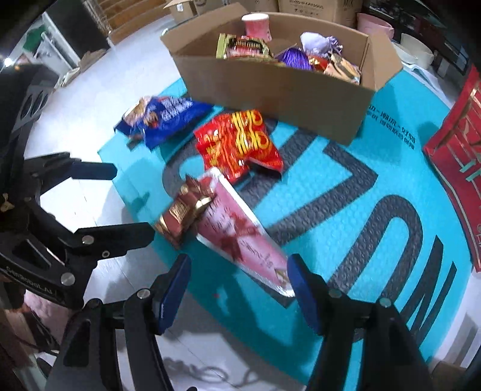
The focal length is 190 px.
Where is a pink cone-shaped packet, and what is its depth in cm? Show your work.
Location: (240, 237)
Edge pixels: (221, 256), (261, 225)
Size in the image = sqrt((261 - 221)**2 + (256 - 225)**2) = 51 px
Real size ~ 4.7 cm
Distance from the camera = focal length * real size / size in the image = 190 * 4.7 / 51 = 17.5 cm
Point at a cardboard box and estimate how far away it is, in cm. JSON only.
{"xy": [279, 93], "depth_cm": 16.0}
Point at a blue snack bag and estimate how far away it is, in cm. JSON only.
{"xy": [162, 117], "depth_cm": 19.9}
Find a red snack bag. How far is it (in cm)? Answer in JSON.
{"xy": [237, 144], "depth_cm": 16.7}
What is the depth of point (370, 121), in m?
0.19
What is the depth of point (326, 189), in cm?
17.1
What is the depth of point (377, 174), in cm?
16.4
